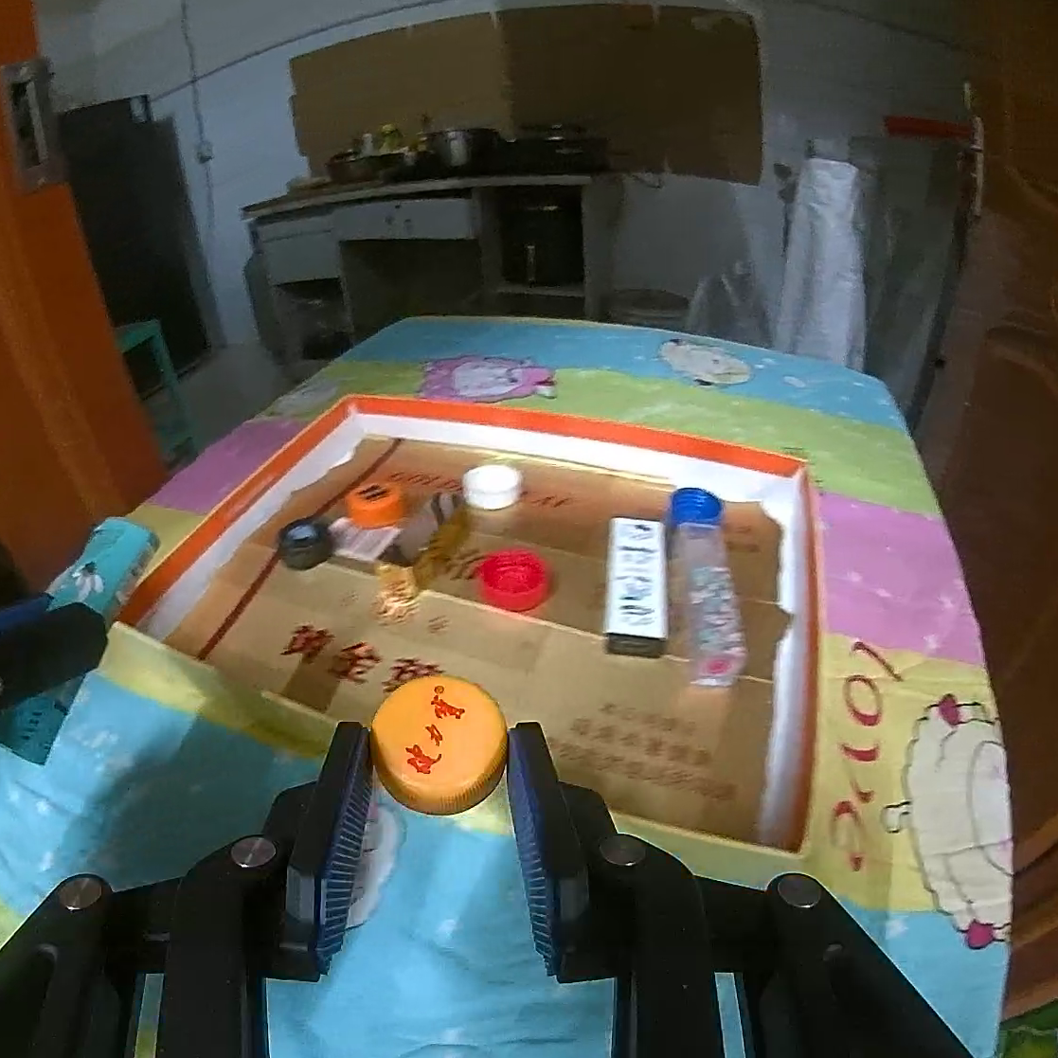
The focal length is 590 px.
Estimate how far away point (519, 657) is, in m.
0.242
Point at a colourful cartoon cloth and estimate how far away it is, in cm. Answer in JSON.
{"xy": [435, 1049], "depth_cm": 13.6}
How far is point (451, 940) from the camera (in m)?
0.164
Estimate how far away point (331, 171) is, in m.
1.602
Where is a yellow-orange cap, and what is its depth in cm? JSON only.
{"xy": [435, 736], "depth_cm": 11.9}
